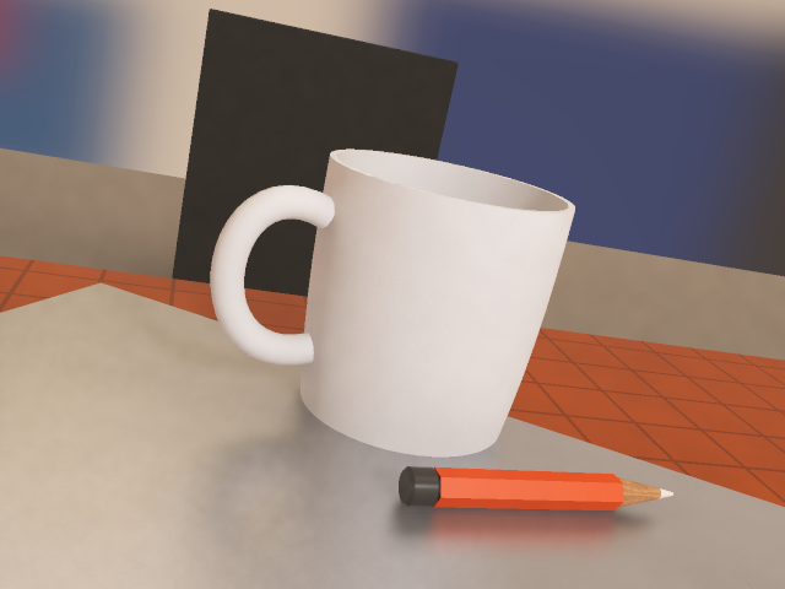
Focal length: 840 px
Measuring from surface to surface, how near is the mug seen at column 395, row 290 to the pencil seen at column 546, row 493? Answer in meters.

0.02 metres

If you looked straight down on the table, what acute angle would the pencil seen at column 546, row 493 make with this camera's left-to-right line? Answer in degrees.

17°

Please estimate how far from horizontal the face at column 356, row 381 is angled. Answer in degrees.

84°

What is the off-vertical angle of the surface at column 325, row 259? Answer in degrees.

2°

